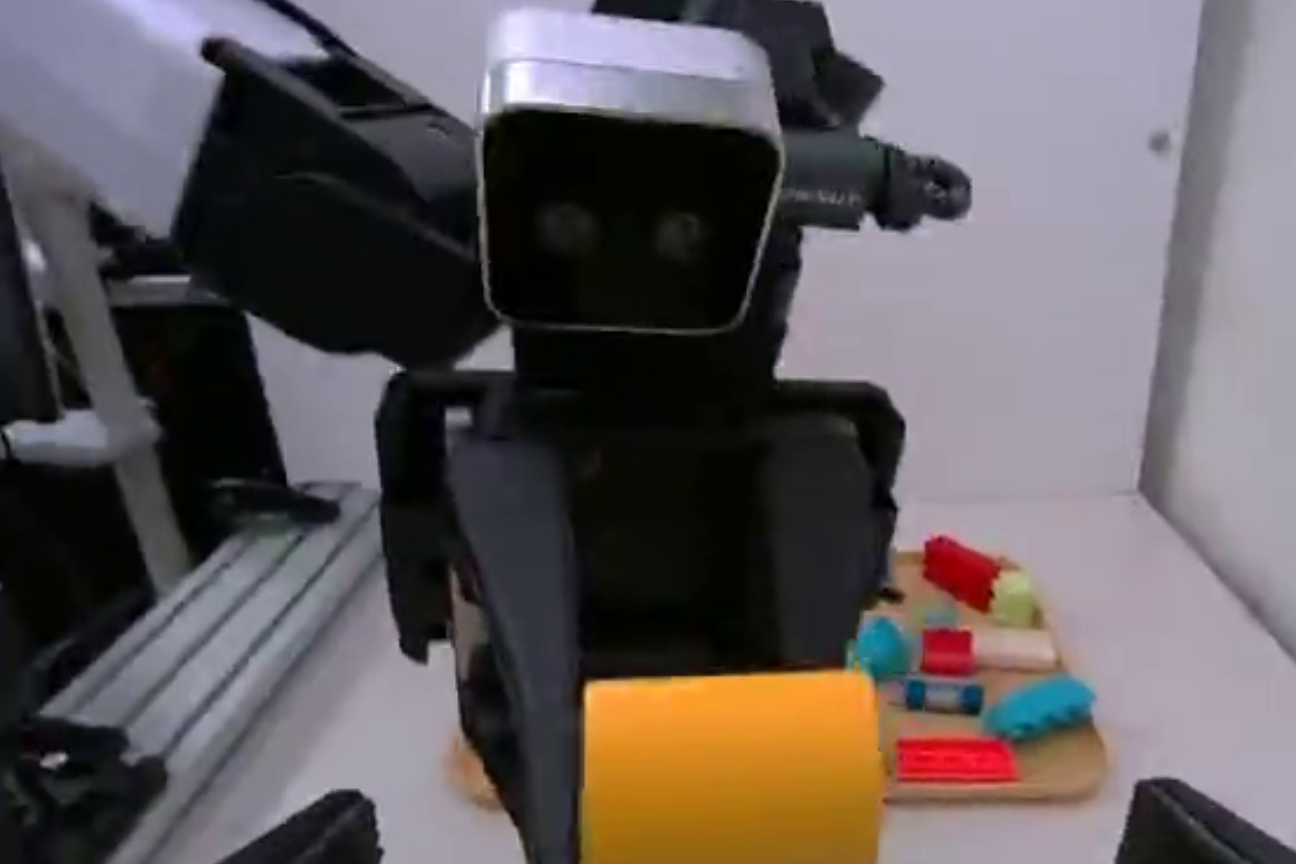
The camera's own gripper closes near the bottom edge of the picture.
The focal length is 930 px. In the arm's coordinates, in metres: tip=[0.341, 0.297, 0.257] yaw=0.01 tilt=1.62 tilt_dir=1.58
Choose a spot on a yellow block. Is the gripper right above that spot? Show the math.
Yellow block: at (733, 787)
Spot straight below the gripper: (756, 861)
Error right in the image ≈ -0.003 m
Error up in the image ≈ 0.005 m
Image right, in the arm's axes = (cos(yaw), sin(yaw)) = (cos(0.01), sin(0.01)) = (1.000, 0.010)
Image up, in the arm's axes = (-sin(yaw), cos(yaw)) = (-0.010, 1.000)
Move = error right · image right + error up · image up = -0.003 · (1.000, 0.010) + 0.005 · (-0.010, 1.000) = (-0.003, 0.005) m
Goal = tip + move = (0.341, 0.297) + (-0.003, 0.005) = (0.338, 0.302) m
Length of the move = √((-0.003)² + 0.005²) = 0.006 m
Lined up (within 0.02 m)? 0.006 < 0.02, so yes
